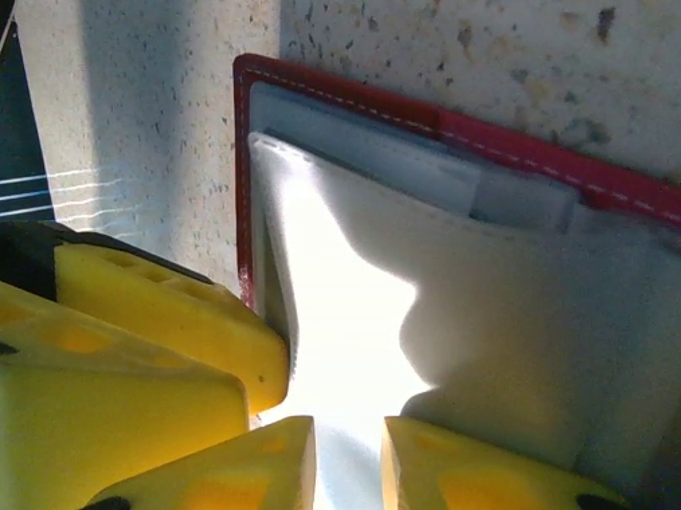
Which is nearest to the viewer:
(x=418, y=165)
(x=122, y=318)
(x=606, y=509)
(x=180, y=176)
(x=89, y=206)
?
(x=606, y=509)

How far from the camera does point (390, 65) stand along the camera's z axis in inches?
3.38

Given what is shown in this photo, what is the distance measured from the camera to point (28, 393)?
0.069 m

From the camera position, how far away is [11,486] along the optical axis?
69 mm

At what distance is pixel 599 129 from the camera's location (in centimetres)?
6.0

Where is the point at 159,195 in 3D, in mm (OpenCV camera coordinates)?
(-74, -24, 213)

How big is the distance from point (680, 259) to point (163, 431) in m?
0.074

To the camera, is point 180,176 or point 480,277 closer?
point 480,277

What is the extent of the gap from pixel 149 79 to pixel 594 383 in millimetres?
179

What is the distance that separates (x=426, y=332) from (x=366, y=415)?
2.9 centimetres

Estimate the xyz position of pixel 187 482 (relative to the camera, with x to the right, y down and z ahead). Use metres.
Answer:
(-0.020, 0.030, 0.069)

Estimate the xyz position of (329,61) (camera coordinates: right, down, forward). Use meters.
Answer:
(-0.002, -0.037, 0.099)

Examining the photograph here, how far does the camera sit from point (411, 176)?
0.082 metres

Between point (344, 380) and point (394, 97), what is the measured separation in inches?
2.24

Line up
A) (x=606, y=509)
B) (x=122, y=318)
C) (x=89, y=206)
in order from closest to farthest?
(x=606, y=509)
(x=122, y=318)
(x=89, y=206)

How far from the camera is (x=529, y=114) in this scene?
6.7cm

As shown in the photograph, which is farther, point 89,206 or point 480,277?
point 89,206

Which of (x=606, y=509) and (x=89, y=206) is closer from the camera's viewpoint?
(x=606, y=509)

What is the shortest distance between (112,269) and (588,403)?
0.337ft

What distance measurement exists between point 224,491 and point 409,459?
2.5 centimetres

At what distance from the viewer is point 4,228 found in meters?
0.127

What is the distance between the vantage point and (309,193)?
100 millimetres

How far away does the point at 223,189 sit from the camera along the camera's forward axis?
0.156 metres
